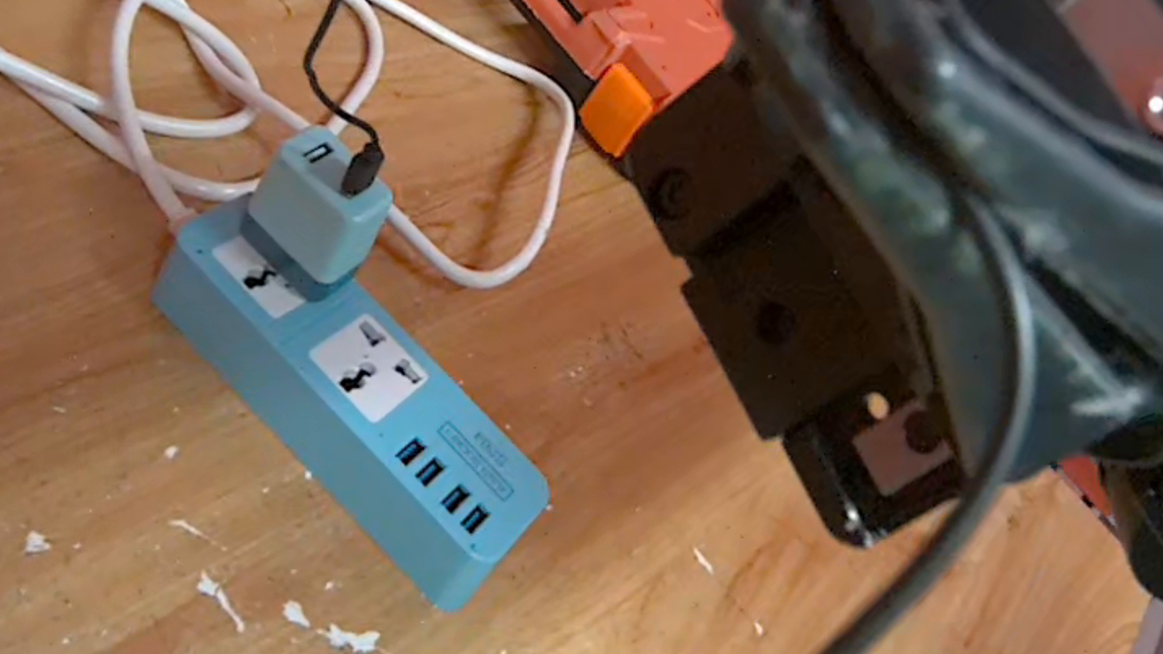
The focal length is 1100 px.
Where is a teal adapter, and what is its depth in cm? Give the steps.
Position in the image: (318, 204)
Edges: (270, 167), (367, 253)
Size in pixels = sqrt((367 - 270)^2 + (253 - 167)^2) = 130 px
True size: about 4.3 cm
Depth = focal length * true size / size in pixels = 1100 * 4.3 / 130 = 36.4 cm
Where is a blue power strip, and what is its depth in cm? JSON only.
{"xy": [351, 384], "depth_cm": 38.8}
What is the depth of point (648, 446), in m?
0.494
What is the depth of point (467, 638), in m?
0.383
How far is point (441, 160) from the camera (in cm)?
54.6
